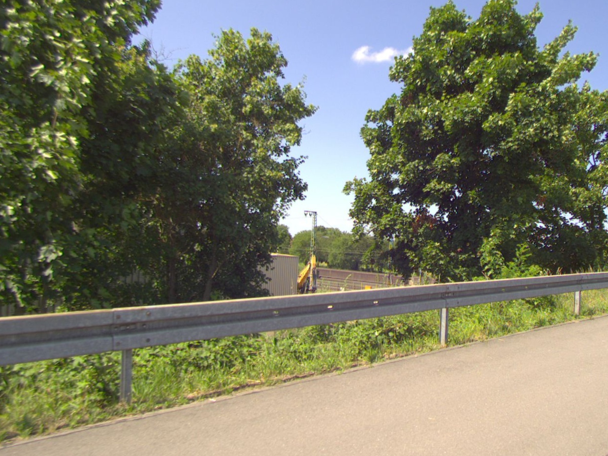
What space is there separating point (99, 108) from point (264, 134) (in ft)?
10.4

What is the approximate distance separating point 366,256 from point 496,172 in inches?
226

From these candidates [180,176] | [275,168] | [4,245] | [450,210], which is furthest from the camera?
[450,210]

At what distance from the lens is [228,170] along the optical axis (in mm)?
8727

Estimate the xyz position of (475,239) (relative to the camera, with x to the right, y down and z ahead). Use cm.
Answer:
(547, 35, 1514)

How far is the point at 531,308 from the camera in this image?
28.1ft

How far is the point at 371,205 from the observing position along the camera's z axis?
56.1ft

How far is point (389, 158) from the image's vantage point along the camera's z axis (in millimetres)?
15115

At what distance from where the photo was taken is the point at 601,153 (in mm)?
22678

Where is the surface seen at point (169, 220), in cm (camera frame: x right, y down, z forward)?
(-235, -13, 881)

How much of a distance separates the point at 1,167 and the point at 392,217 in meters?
12.4

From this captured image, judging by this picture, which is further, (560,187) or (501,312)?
(560,187)

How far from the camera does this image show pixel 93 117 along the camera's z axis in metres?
6.14

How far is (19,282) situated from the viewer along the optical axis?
21.8 ft

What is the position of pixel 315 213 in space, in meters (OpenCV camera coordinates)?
(1.91, -2.18, 76.28)

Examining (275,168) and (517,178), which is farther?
(517,178)

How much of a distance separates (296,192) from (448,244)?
946 cm

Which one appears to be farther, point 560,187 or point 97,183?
point 560,187

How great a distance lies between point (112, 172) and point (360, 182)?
11486 millimetres

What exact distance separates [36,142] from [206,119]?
109 inches

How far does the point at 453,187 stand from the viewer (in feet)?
48.6

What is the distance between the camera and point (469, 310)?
7.70 metres

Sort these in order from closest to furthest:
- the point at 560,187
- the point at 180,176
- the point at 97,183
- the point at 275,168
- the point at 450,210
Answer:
the point at 97,183 < the point at 180,176 < the point at 275,168 < the point at 450,210 < the point at 560,187
